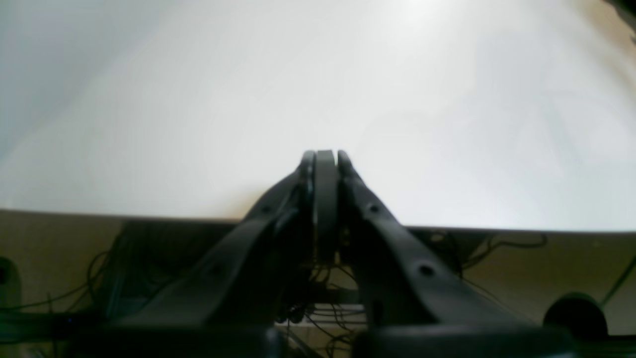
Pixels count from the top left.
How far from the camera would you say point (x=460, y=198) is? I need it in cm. It's roughly 14.3 centimeters from the lens.
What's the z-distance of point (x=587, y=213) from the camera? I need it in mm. Close to 141 millimeters.
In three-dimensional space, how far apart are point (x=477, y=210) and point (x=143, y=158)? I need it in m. Around 0.185 meters, point to point.
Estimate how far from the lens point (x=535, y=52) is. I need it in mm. Maybe 177 millimeters.
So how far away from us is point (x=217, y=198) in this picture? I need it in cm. It's about 14.3 centimeters away.
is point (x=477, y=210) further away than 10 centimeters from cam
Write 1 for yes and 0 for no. 1
